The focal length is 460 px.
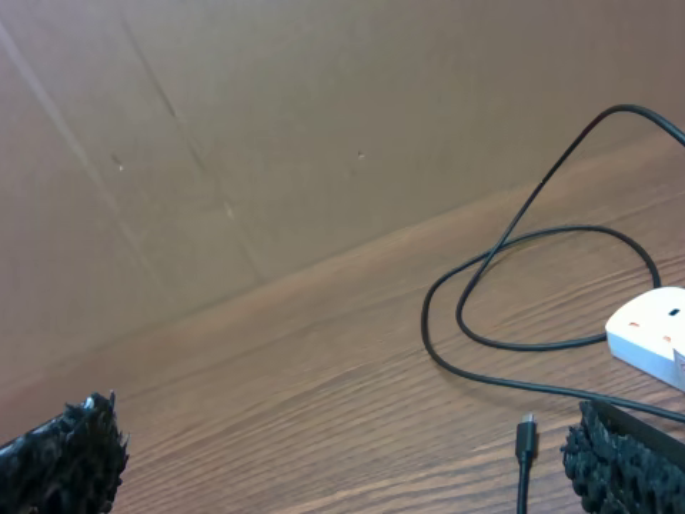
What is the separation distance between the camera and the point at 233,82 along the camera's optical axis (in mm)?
565

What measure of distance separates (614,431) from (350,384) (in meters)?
0.330

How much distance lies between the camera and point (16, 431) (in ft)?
1.922

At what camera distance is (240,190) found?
24.36 inches

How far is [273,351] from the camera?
19.65 inches

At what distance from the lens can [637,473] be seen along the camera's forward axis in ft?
0.248

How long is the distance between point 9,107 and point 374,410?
57.7 cm

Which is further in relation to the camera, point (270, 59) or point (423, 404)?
point (270, 59)

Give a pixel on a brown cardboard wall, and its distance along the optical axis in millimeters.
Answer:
[260,129], 587 millimeters

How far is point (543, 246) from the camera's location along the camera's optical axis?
46.2cm

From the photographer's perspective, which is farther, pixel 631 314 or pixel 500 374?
pixel 500 374

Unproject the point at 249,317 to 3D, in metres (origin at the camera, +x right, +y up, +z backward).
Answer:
(-0.120, -0.078, -0.599)

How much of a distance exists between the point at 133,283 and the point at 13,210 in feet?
0.590

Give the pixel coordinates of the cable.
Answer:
(545,232)

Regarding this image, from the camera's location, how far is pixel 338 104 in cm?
57.4

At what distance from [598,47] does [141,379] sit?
26.96 inches

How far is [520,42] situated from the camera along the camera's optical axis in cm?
54.2

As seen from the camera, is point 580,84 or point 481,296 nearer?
point 481,296

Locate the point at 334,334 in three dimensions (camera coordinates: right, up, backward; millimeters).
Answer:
(-8, -80, -477)
